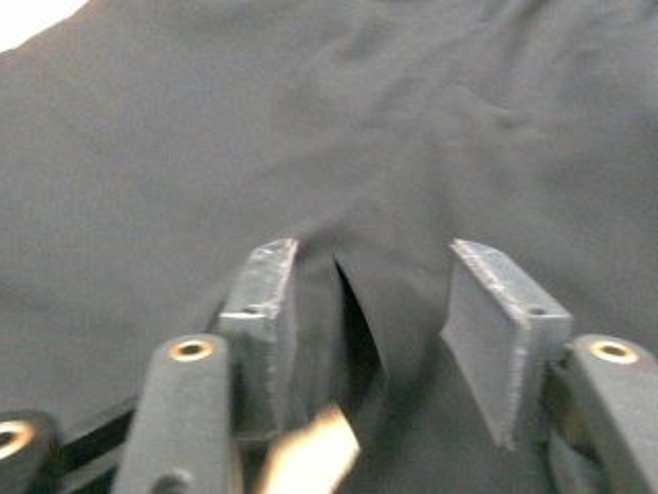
Input: What depth does the camera see the spot at (159, 301) at in centimeters? Round it. Tell me briefly.
Output: Depth: 18 cm.
Input: What depth does the camera see the spot at (399, 134) at in centimeters? Round it. Tell me briefly.
Output: Depth: 20 cm.
Input: What depth does the camera see the spot at (95, 365) at in centimeters? Round it. Tell me briefly.
Output: Depth: 17 cm.
Input: What depth does the camera see the spot at (554, 332) at in centimeters? Round it. Tell me briefly.
Output: Depth: 7 cm.
Input: What depth does the camera see the spot at (513, 60) at in centimeters? Round it. Tell me briefly.
Output: Depth: 21 cm.
Input: What depth does the camera see the spot at (239, 330) at in centimeters? Round it. Tell me briefly.
Output: Depth: 7 cm.
